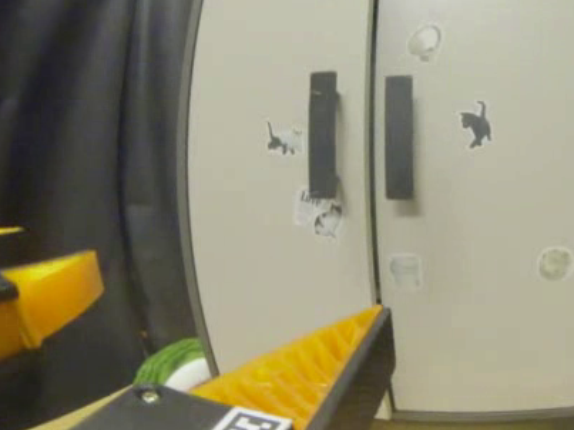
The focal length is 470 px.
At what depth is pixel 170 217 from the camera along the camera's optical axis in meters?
1.054

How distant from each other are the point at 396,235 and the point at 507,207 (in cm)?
13.2

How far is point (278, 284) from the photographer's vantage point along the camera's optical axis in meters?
0.572

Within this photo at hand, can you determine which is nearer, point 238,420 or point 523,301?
point 238,420

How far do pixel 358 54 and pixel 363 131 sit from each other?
0.329ft

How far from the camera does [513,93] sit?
43.7 centimetres

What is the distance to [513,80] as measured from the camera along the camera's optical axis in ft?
1.424

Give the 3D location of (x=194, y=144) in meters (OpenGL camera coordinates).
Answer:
(-0.124, 0.094, -0.586)

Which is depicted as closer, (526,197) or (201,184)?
(526,197)

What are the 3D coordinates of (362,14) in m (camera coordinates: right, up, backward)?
(0.074, 0.258, -0.476)

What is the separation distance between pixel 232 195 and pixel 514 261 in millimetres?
349

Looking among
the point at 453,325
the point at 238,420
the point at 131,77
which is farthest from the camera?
the point at 131,77

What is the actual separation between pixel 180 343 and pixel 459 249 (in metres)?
0.637

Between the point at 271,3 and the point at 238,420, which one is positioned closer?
the point at 238,420

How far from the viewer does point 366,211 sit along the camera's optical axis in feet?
1.676

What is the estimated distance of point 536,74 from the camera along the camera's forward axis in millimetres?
423

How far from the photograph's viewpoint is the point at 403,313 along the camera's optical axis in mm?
528

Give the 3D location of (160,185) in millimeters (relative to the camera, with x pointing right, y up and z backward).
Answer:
(-303, 59, -1048)

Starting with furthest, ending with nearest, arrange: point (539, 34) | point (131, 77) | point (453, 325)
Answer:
point (131, 77)
point (453, 325)
point (539, 34)

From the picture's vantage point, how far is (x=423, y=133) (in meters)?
0.483

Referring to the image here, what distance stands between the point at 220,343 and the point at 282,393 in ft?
1.766

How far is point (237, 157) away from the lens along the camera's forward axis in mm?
570

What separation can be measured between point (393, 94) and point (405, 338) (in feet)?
1.072
